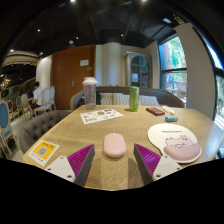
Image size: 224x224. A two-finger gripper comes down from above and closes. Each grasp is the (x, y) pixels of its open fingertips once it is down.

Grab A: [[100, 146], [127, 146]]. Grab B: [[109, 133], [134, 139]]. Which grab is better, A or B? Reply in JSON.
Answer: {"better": "A", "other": "slips"}

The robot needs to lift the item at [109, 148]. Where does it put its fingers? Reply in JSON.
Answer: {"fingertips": [[99, 146], [128, 145]]}

